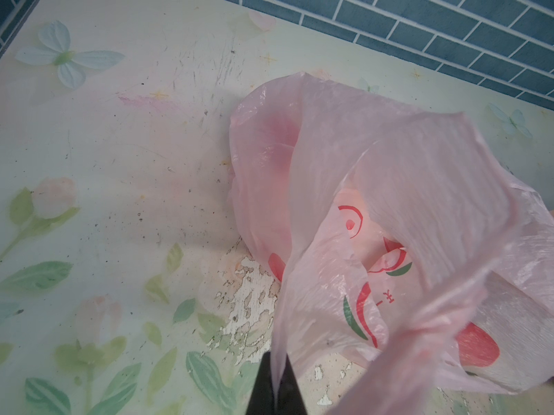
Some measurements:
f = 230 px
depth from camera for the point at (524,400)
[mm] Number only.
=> 289
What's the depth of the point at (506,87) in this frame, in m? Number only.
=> 0.619
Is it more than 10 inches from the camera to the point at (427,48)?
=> Yes
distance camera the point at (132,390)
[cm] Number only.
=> 19.8
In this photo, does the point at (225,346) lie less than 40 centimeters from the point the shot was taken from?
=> Yes
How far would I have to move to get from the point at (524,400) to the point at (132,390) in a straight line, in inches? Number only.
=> 18.5
